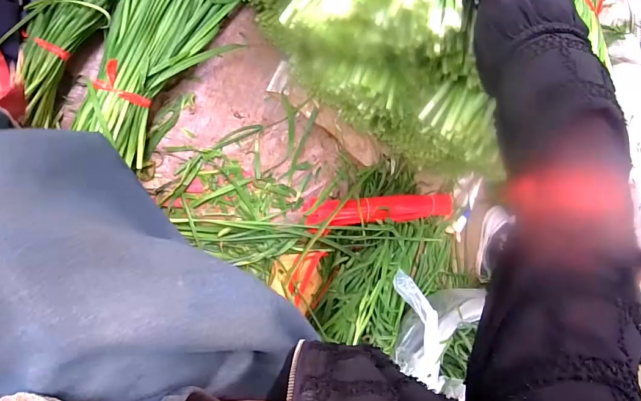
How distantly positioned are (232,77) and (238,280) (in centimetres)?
38.9

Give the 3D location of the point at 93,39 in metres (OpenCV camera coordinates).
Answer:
(-0.290, -0.231, 0.407)

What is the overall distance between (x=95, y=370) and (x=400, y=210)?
646mm

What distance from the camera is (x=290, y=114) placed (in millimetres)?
588

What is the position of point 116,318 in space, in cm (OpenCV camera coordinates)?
(-9.4, 5.5, 15.0)

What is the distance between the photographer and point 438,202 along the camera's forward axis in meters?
0.778

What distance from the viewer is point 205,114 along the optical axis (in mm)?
526

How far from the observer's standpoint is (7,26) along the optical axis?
0.276 m

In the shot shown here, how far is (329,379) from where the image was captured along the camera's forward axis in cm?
16.5

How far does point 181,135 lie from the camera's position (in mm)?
514

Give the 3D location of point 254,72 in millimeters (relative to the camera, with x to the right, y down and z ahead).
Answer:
(-94, -198, 546)

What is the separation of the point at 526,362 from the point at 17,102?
1.441 feet

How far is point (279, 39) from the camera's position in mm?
511

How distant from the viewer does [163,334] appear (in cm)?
16.8

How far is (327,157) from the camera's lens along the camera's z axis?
0.652 m
